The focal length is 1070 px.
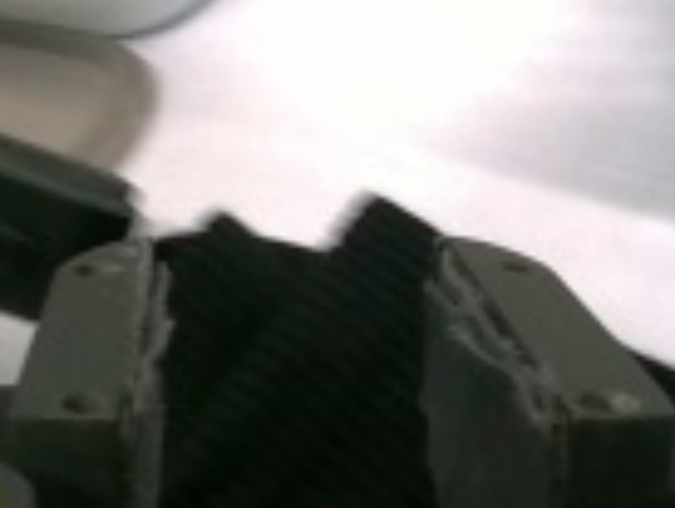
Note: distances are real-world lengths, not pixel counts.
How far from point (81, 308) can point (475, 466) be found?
0.118ft

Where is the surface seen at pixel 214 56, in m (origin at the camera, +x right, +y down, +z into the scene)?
(-0.035, -0.055, 0.297)

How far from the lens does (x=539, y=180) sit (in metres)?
0.240

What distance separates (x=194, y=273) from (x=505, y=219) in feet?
0.224

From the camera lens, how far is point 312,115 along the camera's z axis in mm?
271

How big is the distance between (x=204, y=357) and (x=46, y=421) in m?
0.128

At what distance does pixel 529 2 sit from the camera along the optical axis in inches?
11.43

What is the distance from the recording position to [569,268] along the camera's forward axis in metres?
0.219

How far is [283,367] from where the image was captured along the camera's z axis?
19.2 cm

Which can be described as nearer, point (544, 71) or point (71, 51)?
point (544, 71)

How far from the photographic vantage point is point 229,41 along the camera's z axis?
30.1 centimetres

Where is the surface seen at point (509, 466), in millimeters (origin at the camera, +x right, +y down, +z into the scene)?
(13, 16, 85)

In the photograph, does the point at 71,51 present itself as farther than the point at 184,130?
Yes

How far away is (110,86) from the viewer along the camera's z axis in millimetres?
289

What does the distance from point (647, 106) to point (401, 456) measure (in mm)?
112

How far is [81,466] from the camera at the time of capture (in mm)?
72

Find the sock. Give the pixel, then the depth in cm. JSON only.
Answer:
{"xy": [288, 505], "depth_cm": 18.0}
